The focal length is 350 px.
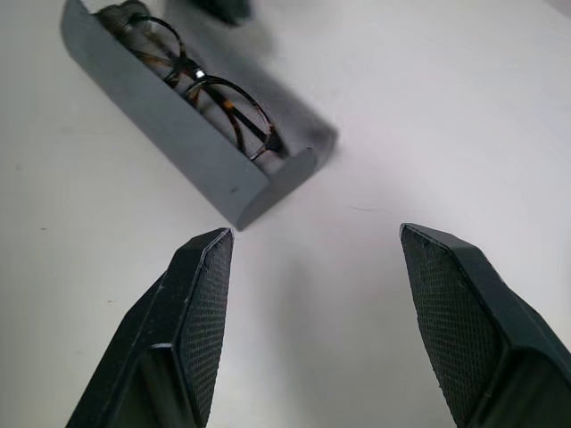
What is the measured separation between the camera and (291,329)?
0.143m

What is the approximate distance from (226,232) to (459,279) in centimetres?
5.7

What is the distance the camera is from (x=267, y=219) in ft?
0.585

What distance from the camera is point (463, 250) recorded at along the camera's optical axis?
0.245 feet

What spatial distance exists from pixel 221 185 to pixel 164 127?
4.1 cm

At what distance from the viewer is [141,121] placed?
0.608ft

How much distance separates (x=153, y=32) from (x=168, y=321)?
0.211m

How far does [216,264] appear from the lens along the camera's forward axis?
0.082m

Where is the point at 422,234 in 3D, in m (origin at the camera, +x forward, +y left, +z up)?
(0.090, -0.036, -0.005)

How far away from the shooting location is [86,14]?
19.0cm

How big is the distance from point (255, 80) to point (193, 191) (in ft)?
0.296

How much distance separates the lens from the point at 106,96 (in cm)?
20.6

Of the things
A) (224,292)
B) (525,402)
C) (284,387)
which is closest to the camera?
(525,402)

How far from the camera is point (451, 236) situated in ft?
0.277

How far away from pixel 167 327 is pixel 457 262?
0.189ft

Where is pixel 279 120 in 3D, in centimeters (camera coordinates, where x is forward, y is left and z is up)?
(21.3, 0.1, 5.6)

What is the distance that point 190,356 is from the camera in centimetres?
6.3

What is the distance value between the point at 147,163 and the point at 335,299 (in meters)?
0.119

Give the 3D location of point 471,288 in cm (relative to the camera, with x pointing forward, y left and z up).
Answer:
(6.6, -3.6, -1.4)

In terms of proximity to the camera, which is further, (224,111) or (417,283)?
(224,111)

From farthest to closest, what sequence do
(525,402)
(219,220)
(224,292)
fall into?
1. (219,220)
2. (224,292)
3. (525,402)

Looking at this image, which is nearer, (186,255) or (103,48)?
(186,255)

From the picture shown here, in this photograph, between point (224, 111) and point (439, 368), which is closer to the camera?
point (439, 368)
